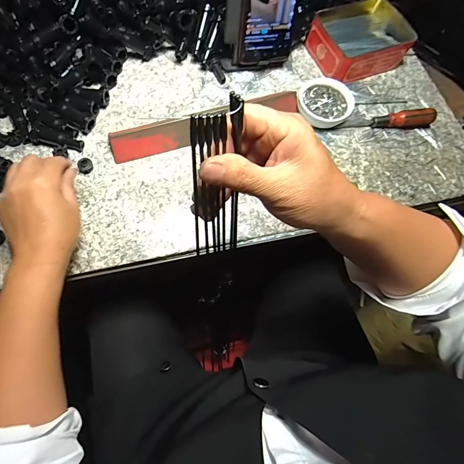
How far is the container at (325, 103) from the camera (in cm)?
44.6
